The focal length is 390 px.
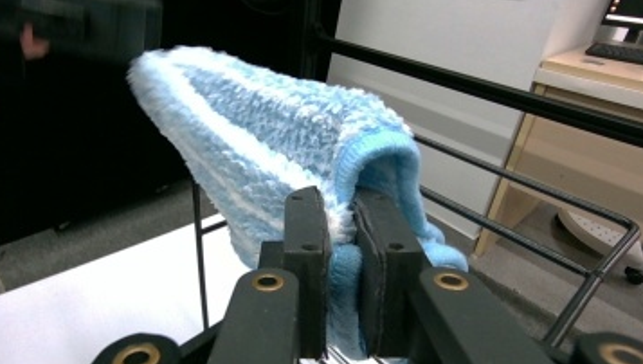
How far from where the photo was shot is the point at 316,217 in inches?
3.49

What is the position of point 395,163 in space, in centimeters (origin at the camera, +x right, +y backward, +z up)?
(2.0, -10.8, 0.5)

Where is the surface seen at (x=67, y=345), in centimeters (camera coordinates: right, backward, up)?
(-25.8, -37.6, -16.6)

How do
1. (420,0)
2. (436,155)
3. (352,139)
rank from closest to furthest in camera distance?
(352,139), (420,0), (436,155)

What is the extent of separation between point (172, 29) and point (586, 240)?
169.8 cm

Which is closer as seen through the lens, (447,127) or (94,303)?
(94,303)

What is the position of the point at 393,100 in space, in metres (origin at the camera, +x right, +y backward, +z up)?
(0.279, -1.556, 0.319)

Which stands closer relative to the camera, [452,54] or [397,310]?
[397,310]

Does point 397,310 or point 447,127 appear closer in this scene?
point 397,310

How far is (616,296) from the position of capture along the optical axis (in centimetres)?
140.6

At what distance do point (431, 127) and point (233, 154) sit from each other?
4.695ft

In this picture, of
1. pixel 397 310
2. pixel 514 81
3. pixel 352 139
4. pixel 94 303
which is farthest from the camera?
pixel 514 81

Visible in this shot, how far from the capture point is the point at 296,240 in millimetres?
78

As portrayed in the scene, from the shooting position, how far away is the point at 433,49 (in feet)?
4.487

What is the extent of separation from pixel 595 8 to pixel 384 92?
70.6 centimetres

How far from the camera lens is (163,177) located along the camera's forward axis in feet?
5.243

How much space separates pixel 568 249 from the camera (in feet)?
5.294

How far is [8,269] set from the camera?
1.229 meters

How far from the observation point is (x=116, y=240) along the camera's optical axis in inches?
55.59

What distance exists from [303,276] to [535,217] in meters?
1.978

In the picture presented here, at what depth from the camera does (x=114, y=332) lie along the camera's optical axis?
1.293 feet

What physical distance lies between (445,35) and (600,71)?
45.1cm

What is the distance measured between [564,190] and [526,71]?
39.2cm
